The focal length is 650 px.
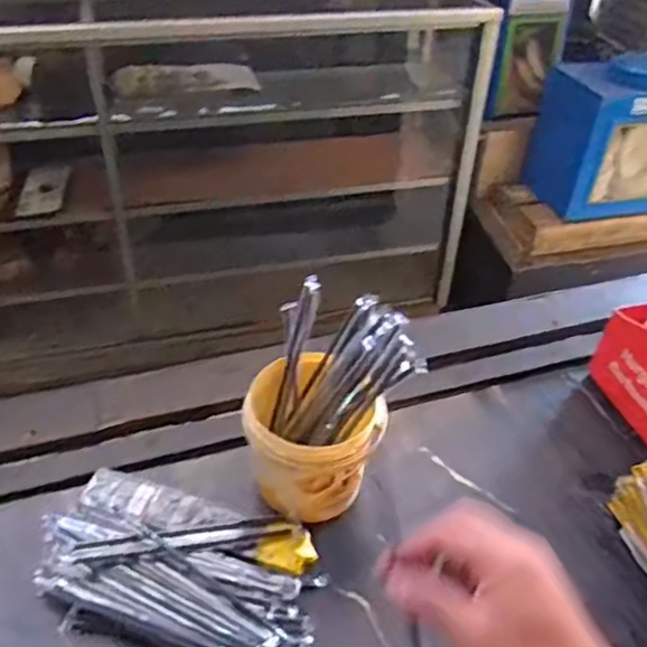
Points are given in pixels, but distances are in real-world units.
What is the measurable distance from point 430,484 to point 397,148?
1.688 m

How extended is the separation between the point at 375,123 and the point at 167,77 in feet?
2.323

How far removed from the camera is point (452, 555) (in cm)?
39.8

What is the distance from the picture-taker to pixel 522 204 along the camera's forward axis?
192.3cm

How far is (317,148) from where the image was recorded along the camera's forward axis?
7.265 feet

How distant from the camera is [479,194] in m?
1.963

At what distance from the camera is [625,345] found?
75.7 cm

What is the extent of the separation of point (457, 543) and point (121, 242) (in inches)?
58.67

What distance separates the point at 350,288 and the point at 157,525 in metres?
1.473

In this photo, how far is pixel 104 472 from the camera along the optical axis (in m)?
0.661

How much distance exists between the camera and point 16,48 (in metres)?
1.601

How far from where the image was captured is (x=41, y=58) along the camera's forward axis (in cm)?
163.4

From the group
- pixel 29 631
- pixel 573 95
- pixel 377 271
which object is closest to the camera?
pixel 29 631

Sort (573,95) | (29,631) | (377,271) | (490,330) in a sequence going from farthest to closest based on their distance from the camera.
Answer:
(377,271), (573,95), (490,330), (29,631)

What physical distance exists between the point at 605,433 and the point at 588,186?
124.2 cm

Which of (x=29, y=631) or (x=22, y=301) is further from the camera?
(x=22, y=301)

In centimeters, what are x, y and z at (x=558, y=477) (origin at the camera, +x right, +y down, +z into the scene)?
(25.8, 16.9, 71.9)

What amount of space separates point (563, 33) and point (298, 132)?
0.856m

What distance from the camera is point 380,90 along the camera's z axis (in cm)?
203.8

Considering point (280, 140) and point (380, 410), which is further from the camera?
point (280, 140)

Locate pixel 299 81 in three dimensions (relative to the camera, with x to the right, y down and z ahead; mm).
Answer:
(-75, -752, 2021)

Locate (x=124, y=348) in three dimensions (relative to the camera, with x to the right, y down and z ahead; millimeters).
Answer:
(-573, 73, 1872)

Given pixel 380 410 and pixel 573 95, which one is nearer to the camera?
pixel 380 410
